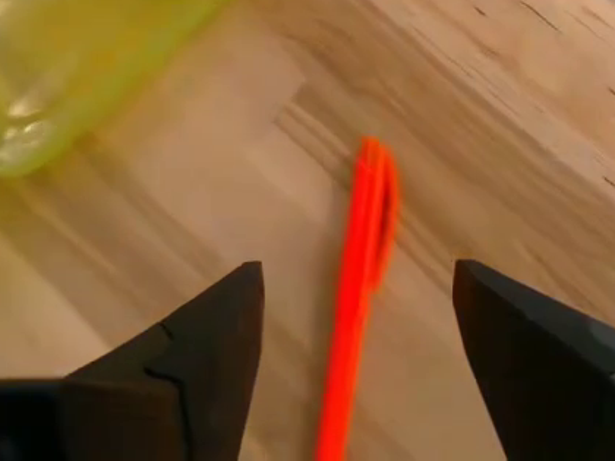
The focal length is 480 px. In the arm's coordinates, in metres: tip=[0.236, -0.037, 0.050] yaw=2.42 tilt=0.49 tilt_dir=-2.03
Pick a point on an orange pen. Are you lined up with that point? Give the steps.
Orange pen: pixel (375, 192)
Going straight down, the gripper lands at: (374, 269)
Error right in the picture: about 0.001 m
Error up in the picture: about 0.028 m
Picture right, in the arm's axes = (cos(yaw), sin(yaw)) = (cos(2.42), sin(2.42)) = (-0.751, 0.661)
Picture up, in the arm's axes = (-sin(yaw), cos(yaw)) = (-0.661, -0.751)
Move = error right * picture right + error up * picture up = 0.001 * (-0.751, 0.661) + 0.028 * (-0.661, -0.751) = (-0.019, -0.020) m
Goal = tip + move = (0.236, -0.037) + (-0.019, -0.020) = (0.217, -0.057) m
Length of the move = sqrt((-0.019)^2 + (-0.020)^2) = 0.028 m
Lined up (within 0.02 m)? 0.028 >= 0.02, so no
